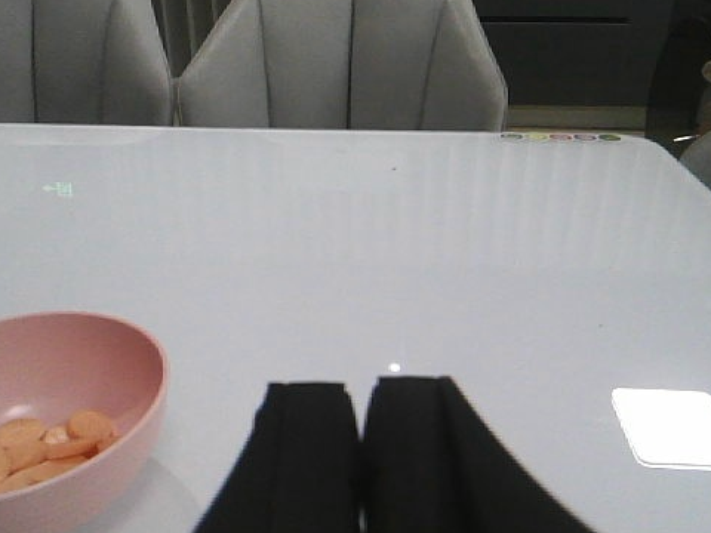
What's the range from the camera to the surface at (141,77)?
Depth: 104.1 cm.
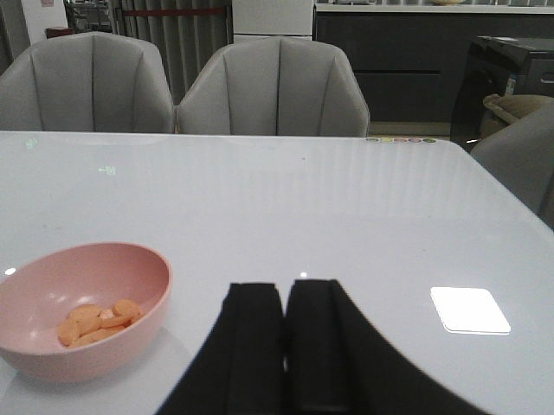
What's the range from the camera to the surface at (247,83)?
Depth: 111.0 cm.
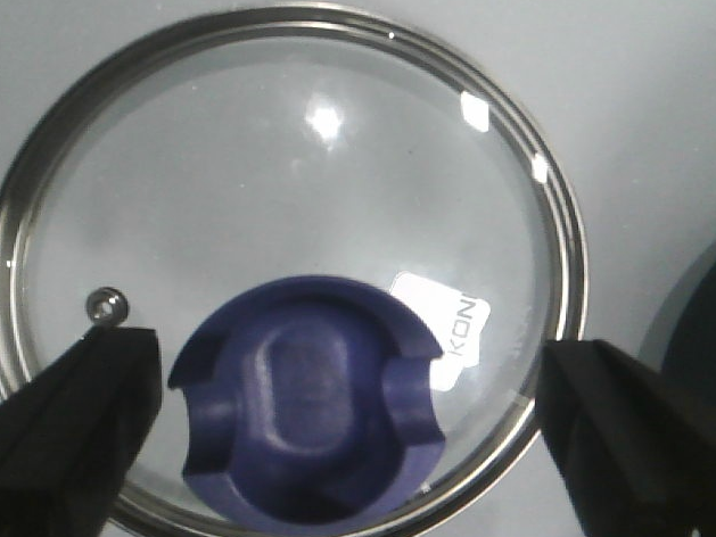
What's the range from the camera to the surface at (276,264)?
Depth: 17.0 cm.
